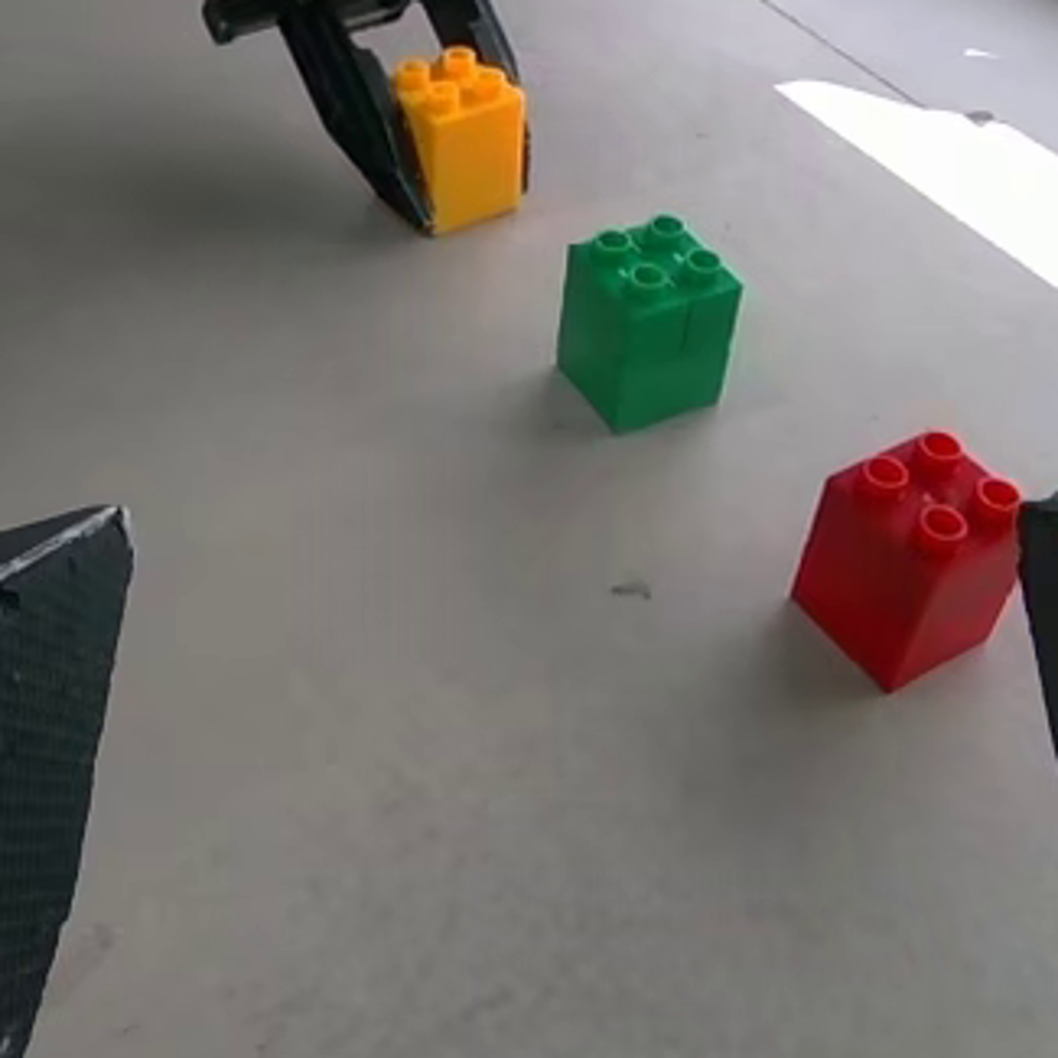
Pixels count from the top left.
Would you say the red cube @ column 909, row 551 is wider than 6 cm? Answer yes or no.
No

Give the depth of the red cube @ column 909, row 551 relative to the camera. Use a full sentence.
The distance from the camera to the red cube @ column 909, row 551 is 24.5 cm.

